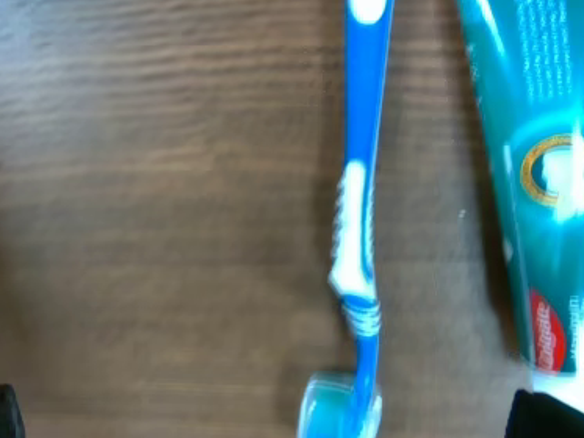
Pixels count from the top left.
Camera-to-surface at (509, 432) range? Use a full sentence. The surface at (509, 432) lies at roughly 3.9 inches from the camera.
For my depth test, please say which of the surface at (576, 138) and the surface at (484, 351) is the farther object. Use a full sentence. As for the surface at (576, 138) and the surface at (484, 351), the farther away is the surface at (484, 351).
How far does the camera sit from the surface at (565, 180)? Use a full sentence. The surface at (565, 180) lies at roughly 4.3 inches from the camera.
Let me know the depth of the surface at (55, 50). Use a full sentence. Along the camera's viewing axis, the surface at (55, 50) is 4.7 inches out.
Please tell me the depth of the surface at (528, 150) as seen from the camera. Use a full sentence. The surface at (528, 150) sits 4.3 inches from the camera.
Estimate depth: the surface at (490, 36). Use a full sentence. The surface at (490, 36) is at a depth of 4.1 inches.
